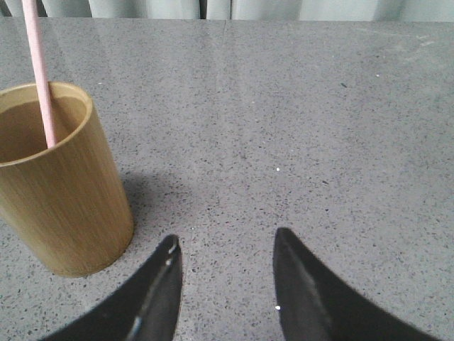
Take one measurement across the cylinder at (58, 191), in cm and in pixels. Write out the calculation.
Physical span ~ 14.8 cm
Edges: (24, 84), (85, 275)
Apparent span = sqrt((85 - 24)**2 + (275 - 84)**2) = 201 px
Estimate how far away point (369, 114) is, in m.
0.41
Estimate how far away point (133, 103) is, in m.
0.44
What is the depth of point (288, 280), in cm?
9.1
